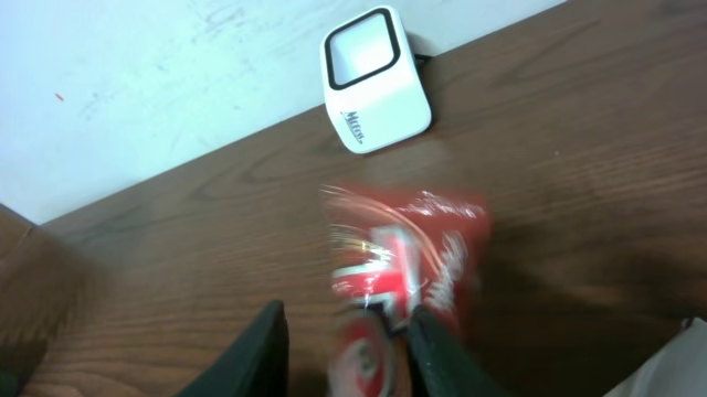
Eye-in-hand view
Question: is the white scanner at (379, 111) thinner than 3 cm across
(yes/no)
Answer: no

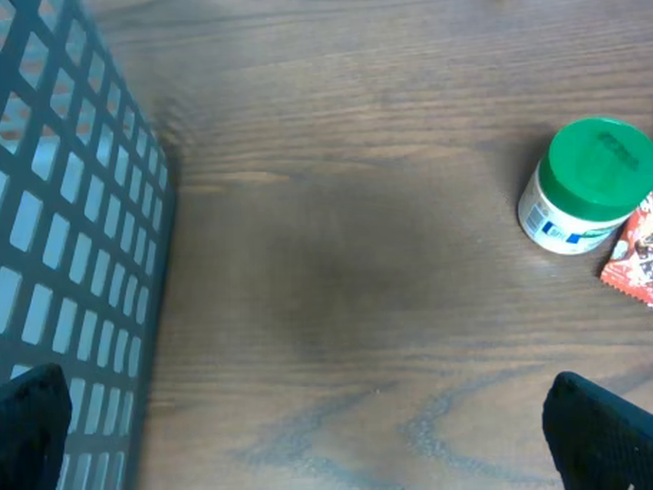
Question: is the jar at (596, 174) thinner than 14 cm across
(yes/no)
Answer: yes

